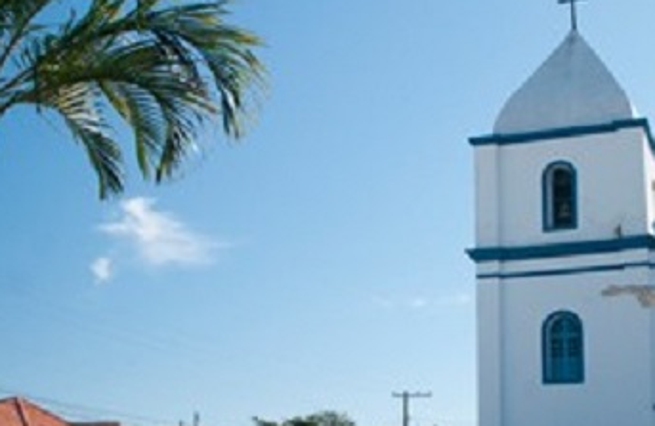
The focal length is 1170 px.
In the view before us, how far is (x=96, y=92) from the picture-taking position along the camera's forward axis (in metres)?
9.10

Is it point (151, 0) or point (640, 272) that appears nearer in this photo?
point (151, 0)

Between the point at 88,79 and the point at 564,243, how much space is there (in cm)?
1955

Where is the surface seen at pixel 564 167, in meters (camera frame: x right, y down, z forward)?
(5.54, -1.08, 27.28)

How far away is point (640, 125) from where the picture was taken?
26.5m

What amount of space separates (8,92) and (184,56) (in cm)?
127

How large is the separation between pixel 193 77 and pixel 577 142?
64.4 feet

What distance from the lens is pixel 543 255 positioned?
88.1ft

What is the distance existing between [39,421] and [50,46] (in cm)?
3241

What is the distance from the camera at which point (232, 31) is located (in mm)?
8711

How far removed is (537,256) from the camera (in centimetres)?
2693

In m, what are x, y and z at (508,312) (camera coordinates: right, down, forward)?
(4.22, 2.30, 26.96)

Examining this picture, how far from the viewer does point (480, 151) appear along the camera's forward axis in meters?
28.1

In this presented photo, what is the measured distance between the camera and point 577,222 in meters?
26.9

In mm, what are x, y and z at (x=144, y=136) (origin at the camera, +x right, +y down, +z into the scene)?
(-1368, -567, 8992)

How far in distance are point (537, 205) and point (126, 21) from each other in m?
19.8

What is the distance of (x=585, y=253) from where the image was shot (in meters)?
26.5

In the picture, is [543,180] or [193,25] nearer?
[193,25]

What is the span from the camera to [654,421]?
2496cm

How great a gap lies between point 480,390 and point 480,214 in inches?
167
